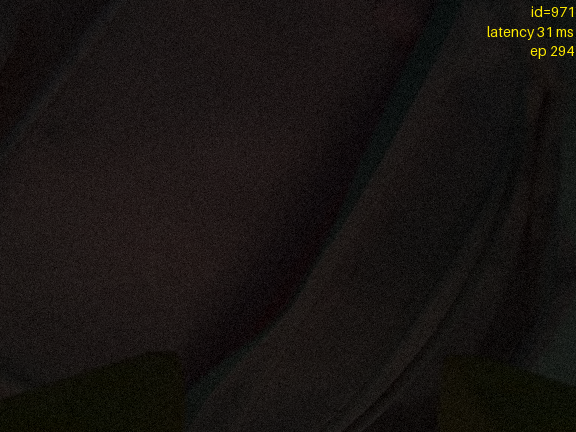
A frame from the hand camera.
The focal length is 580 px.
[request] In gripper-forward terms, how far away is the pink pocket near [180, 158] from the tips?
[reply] 10.4 cm
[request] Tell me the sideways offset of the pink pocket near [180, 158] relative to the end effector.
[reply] 4.3 cm to the left
